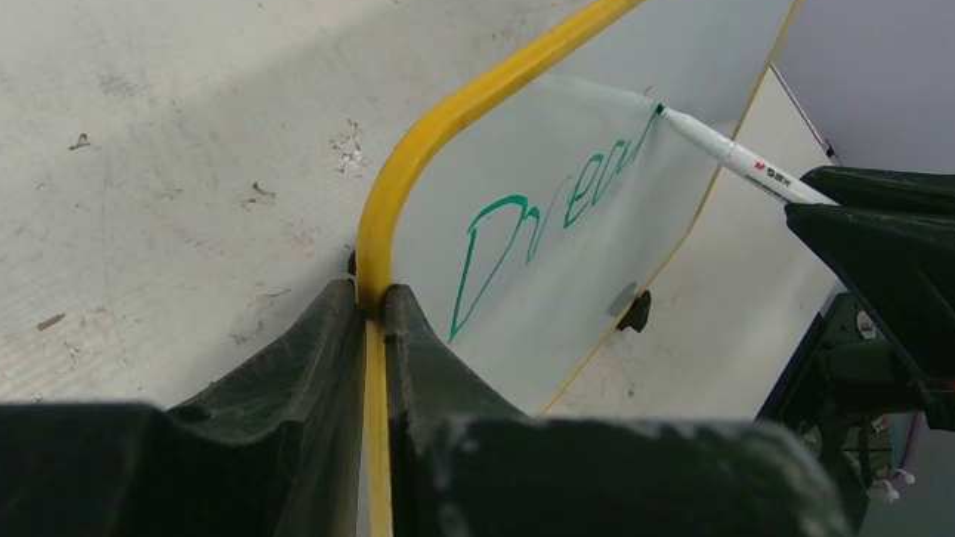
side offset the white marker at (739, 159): right by 137 millimeters
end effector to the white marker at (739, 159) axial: 94 millimeters
